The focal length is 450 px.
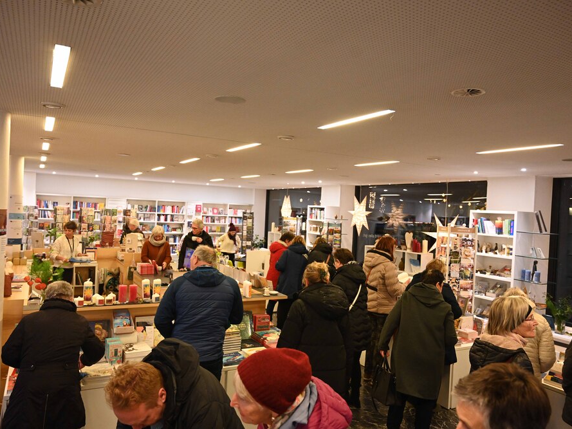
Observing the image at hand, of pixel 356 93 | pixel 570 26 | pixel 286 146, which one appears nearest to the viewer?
pixel 570 26

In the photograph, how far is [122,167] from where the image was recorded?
1033cm

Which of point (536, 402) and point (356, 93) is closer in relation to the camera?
point (536, 402)

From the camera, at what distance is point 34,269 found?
204 inches

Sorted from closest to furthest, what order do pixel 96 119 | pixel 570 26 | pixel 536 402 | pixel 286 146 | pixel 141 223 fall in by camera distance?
pixel 536 402 → pixel 570 26 → pixel 96 119 → pixel 286 146 → pixel 141 223

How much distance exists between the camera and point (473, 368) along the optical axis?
3.16m

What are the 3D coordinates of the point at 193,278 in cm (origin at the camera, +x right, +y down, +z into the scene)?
(-68, 48, 331)

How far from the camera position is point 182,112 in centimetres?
410

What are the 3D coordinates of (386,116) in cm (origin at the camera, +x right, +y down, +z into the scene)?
(88, -86, 393)

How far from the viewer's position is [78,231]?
44.5 feet

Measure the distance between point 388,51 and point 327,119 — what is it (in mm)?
1737

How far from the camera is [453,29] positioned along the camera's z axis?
6.77 feet

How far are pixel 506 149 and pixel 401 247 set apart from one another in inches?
236

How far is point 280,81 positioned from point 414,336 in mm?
2310

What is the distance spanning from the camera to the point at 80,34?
2.30 metres

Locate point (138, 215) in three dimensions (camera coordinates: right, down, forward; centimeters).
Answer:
(-525, 2, 1583)

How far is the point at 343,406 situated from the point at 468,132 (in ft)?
11.5

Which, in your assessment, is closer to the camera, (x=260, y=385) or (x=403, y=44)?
(x=260, y=385)

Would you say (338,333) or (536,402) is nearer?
(536,402)

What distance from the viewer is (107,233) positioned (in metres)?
9.01

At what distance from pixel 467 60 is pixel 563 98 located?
1127 millimetres

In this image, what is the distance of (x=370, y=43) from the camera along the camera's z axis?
2.28 metres

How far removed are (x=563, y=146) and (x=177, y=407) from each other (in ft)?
16.2
